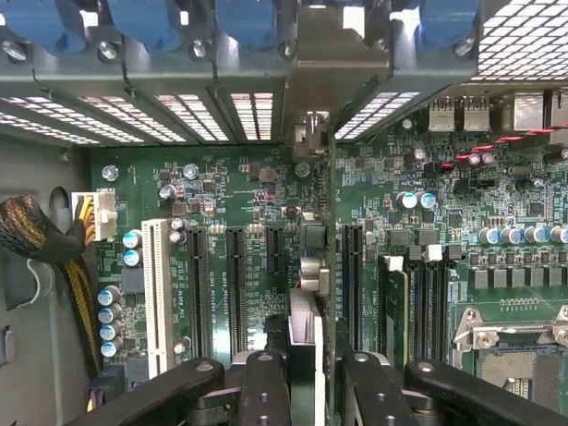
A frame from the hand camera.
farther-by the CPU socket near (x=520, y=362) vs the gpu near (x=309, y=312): 7.1 cm.
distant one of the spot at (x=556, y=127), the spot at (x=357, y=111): The spot at (x=556, y=127).
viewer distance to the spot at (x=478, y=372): 19.9 cm.
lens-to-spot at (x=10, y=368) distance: 13.7 cm.
